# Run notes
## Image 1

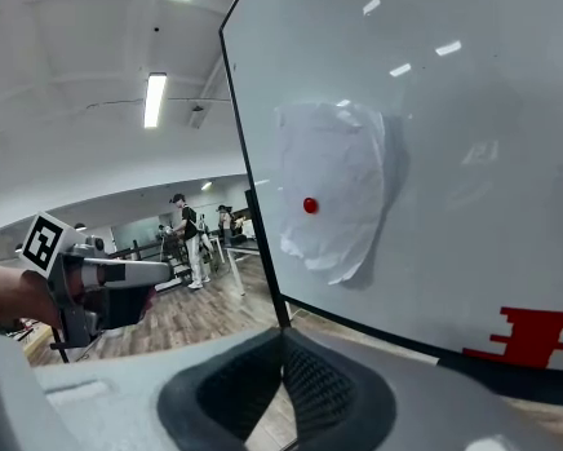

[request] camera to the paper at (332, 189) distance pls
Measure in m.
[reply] ~0.315 metres
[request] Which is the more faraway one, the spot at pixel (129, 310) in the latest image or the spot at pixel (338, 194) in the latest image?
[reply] the spot at pixel (338, 194) in the latest image
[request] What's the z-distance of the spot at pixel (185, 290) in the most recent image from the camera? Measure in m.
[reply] ~3.511 metres
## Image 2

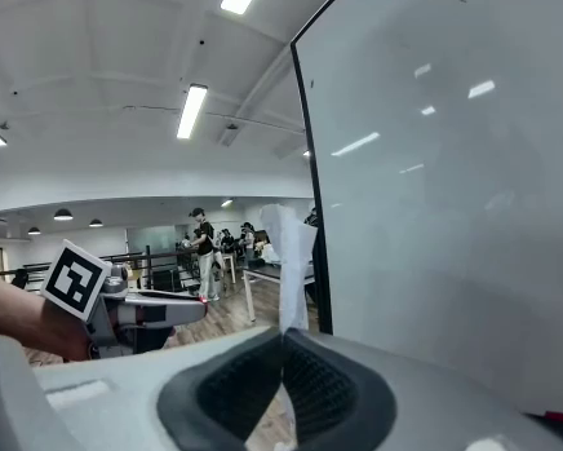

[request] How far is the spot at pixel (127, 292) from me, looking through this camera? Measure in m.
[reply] ~0.199 metres
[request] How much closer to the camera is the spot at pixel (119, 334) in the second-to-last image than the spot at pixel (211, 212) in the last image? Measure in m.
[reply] 2.604 metres
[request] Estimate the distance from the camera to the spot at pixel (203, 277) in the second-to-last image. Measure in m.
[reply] ~3.647 metres
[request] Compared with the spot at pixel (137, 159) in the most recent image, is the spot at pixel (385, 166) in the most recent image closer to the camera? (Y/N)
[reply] Y
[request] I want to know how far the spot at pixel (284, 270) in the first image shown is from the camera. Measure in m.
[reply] ~0.508 metres
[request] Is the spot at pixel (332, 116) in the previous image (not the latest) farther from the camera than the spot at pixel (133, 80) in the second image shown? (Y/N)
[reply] N
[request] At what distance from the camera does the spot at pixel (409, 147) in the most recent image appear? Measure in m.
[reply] ~0.271 metres
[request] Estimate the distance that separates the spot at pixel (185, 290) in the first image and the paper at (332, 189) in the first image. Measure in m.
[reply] ~3.988 metres
